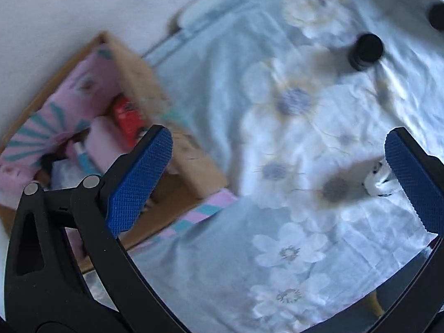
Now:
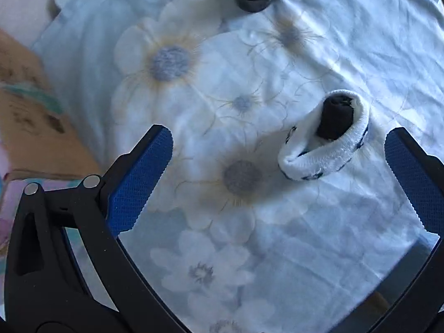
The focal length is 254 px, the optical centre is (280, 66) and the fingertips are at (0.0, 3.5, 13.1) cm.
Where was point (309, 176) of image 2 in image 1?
[384, 194]
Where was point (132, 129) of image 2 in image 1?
[257, 148]
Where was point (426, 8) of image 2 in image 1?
out of view
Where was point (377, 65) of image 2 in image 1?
[433, 124]
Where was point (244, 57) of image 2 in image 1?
[350, 106]
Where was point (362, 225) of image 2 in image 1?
[400, 229]
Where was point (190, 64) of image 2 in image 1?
[311, 105]
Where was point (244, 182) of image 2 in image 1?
[336, 192]
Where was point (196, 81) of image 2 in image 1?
[314, 119]
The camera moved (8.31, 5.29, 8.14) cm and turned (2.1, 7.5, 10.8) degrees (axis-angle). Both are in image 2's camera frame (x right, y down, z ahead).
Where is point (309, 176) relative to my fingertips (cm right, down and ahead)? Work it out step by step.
Same point in image 1: (384, 194)
Lens distortion: too large to triangulate
Estimated depth ≈ 16.4 cm
Right of the camera ≈ 2.0 cm
Down from the camera ≈ 7.6 cm
From the fingertips = (right, down, depth) − fingertips = (2.0, 7.6, 16.4) − (0.0, 3.5, 13.1) = (2.0, 4.1, 3.3) cm
Is that point where the fingertips would close? no
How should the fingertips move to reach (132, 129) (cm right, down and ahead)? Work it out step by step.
Same point in image 1: (257, 148)
Lens distortion: too large to triangulate
Estimated depth ≈ 18.0 cm
Right of the camera ≈ -12.2 cm
Down from the camera ≈ 5.3 cm
From the fingertips = (right, down, depth) − fingertips = (-12.2, 5.3, 18.0) − (0.0, 3.5, 13.1) = (-12.2, 1.8, 4.9) cm
Is that point where the fingertips would close? no
